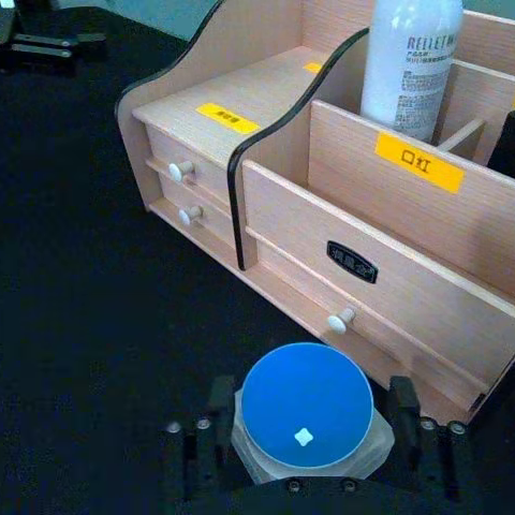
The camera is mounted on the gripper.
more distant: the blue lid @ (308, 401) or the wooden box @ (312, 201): the wooden box
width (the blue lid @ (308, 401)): 52 mm
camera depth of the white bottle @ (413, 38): 198 mm
